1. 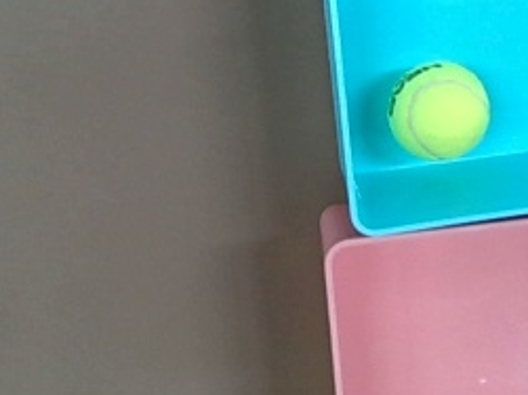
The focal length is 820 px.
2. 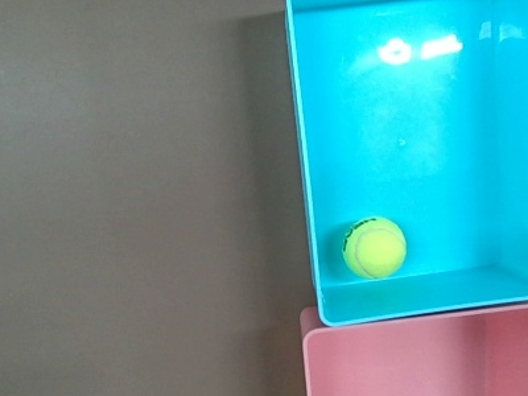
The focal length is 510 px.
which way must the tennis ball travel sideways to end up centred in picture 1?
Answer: Left.
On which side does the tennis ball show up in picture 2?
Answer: Right.
